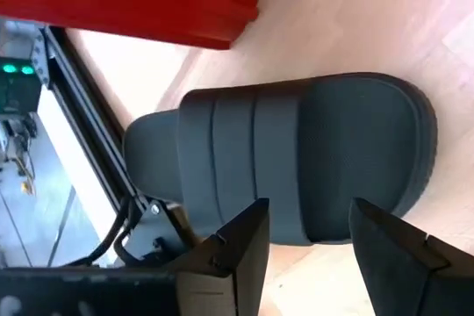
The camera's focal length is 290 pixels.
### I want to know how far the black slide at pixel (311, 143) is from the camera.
about 14.8 cm

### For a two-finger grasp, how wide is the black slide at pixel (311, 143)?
about 9.2 cm

